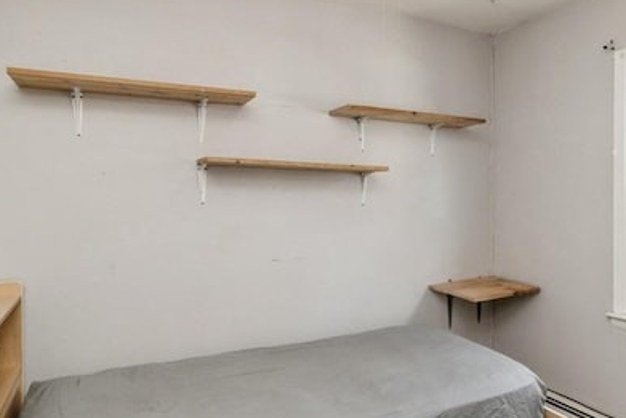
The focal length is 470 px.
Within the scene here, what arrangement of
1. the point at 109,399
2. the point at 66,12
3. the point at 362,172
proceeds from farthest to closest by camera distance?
the point at 362,172, the point at 66,12, the point at 109,399

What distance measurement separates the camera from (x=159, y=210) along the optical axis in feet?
7.86

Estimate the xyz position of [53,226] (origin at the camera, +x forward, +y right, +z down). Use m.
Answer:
(2.24, -1.12, 0.08)

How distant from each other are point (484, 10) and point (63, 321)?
283 cm

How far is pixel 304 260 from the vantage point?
2681 mm

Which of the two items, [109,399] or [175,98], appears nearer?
[109,399]

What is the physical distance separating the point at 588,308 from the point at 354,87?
1875mm

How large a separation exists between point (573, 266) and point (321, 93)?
180 cm

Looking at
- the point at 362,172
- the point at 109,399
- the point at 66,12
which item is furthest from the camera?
the point at 362,172

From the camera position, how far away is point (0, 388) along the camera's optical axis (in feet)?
6.50

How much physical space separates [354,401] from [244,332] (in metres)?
0.89

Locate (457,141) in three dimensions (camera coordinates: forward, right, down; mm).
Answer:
(3108, 1001, -464)

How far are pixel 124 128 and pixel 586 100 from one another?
2.47 metres

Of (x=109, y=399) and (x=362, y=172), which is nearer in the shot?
(x=109, y=399)

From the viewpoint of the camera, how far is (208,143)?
2476 millimetres

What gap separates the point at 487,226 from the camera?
319cm

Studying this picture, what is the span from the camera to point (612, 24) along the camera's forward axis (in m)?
2.34

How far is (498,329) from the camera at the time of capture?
10.3 feet

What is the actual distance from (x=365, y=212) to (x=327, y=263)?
39cm

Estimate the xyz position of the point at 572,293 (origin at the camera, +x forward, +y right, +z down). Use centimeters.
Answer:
(259, 154, 50)

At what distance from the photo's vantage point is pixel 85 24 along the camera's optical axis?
2286 millimetres

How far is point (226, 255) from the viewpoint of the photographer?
8.24ft

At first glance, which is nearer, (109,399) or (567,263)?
(109,399)
